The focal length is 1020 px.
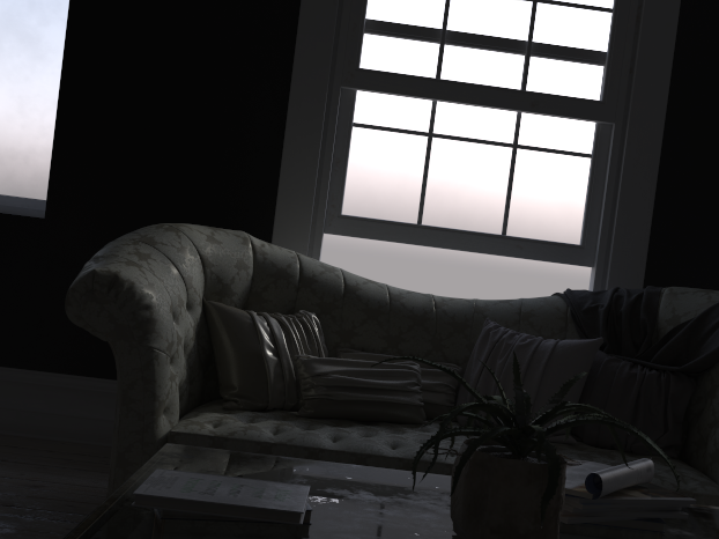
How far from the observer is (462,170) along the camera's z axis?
5114 millimetres

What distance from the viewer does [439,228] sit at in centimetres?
509

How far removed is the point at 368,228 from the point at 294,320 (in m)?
1.00

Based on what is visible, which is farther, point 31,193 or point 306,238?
point 31,193

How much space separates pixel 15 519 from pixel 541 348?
2098 mm

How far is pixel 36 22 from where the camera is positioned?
5.50 meters

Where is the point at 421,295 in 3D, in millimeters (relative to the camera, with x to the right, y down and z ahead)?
(280, 118, 4623)

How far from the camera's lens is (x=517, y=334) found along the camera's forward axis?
14.1 ft

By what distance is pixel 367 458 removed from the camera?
352cm

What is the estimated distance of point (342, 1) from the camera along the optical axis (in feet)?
16.6

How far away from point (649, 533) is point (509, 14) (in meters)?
3.39

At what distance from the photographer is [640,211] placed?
197 inches

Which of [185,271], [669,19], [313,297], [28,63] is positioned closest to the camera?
[185,271]

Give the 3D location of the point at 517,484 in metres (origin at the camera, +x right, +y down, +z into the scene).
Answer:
(0.28, 0.39, 1.83)

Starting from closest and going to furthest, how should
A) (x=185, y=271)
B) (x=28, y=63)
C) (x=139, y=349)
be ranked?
(x=139, y=349) → (x=185, y=271) → (x=28, y=63)

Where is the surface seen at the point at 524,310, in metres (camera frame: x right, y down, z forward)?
(0.74, 0.18, 4.54)

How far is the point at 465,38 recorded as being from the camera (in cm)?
505

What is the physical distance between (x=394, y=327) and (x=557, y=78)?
1.57 metres

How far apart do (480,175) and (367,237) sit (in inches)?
25.5

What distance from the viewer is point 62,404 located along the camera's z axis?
5.15 metres

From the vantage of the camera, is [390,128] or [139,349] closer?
[139,349]

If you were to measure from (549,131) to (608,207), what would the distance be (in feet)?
1.59
